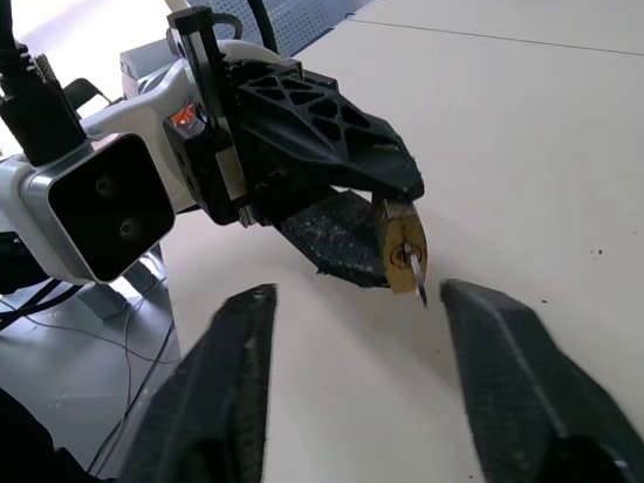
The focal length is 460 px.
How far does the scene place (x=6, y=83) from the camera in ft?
0.430

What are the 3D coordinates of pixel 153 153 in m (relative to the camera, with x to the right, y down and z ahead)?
(-0.060, -0.031, 0.165)

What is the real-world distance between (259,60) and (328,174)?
0.072 m

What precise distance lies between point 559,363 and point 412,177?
0.182ft

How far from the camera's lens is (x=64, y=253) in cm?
14.5

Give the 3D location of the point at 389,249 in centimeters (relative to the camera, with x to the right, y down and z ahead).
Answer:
(1.7, 0.2, 11.5)

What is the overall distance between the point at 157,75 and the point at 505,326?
6.57 inches

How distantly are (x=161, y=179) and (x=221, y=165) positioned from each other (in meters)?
0.027

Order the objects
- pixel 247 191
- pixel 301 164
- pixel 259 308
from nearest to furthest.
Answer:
pixel 259 308 < pixel 301 164 < pixel 247 191

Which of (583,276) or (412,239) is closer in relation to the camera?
(412,239)

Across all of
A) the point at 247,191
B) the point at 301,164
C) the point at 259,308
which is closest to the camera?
the point at 259,308

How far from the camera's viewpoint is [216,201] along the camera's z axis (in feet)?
0.542

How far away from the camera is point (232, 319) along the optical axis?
0.081 metres

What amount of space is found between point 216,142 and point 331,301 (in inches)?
5.43

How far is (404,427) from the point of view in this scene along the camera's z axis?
0.632 feet

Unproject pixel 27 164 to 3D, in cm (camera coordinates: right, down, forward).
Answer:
(-9.0, -2.4, 14.0)

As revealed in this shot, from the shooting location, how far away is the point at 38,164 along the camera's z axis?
5.50 inches

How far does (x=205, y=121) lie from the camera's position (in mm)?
153

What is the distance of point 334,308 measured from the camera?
26.1 centimetres

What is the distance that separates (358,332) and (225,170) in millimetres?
120

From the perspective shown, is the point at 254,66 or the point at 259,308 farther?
the point at 254,66

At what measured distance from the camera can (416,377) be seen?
20.7 centimetres
